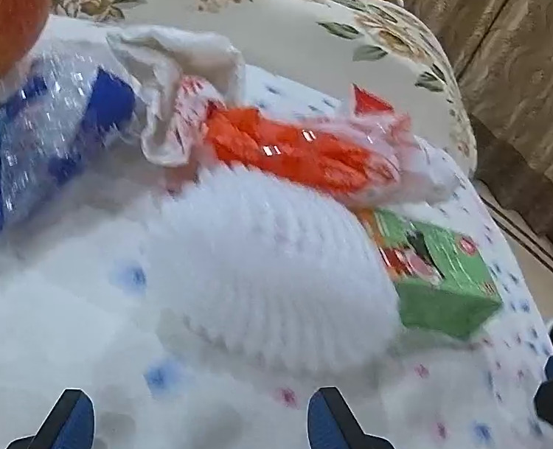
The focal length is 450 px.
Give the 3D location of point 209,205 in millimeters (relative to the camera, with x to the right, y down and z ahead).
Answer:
(-20, -6, 134)

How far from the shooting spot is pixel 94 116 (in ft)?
0.549

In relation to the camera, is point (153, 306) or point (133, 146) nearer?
point (153, 306)

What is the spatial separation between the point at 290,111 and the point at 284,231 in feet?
0.678

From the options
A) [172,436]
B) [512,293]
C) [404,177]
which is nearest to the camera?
[172,436]

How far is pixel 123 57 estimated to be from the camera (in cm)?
19.0

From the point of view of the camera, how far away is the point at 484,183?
6.630 ft

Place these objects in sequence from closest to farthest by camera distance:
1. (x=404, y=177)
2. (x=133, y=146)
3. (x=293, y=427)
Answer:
1. (x=293, y=427)
2. (x=404, y=177)
3. (x=133, y=146)

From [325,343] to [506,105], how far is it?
202.7 centimetres

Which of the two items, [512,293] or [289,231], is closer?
[289,231]

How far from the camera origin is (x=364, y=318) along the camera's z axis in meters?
0.145

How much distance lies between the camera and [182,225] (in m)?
0.131

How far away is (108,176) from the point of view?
0.636 ft

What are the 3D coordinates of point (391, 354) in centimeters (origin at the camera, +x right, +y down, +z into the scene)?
(5.2, 5.5, 19.0)

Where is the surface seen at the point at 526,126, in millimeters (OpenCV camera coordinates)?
(1144, -466, 1810)

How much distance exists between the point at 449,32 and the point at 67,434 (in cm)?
205.6

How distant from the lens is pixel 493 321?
0.250m

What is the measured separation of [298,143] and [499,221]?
190.1cm

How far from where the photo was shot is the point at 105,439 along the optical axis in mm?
112

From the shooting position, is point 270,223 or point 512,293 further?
point 512,293

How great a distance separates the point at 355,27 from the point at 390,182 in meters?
0.763

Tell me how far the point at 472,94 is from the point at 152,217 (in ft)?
6.426

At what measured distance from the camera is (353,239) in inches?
5.95
